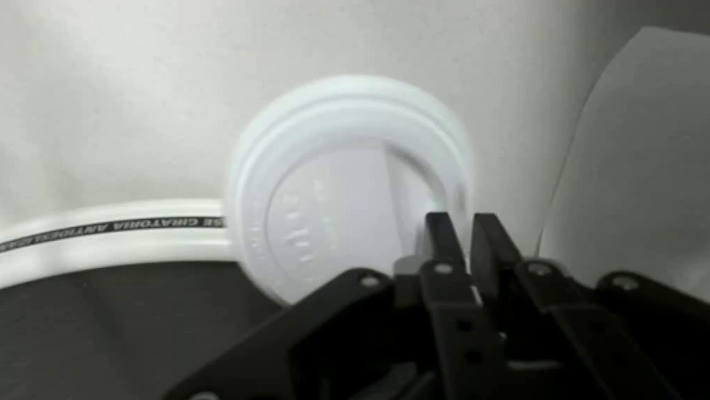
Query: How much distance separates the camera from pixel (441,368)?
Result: Around 8.6 centimetres.
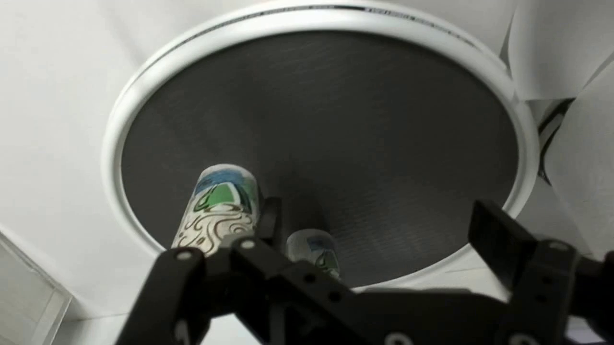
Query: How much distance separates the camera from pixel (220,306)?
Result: Around 11.6 centimetres.
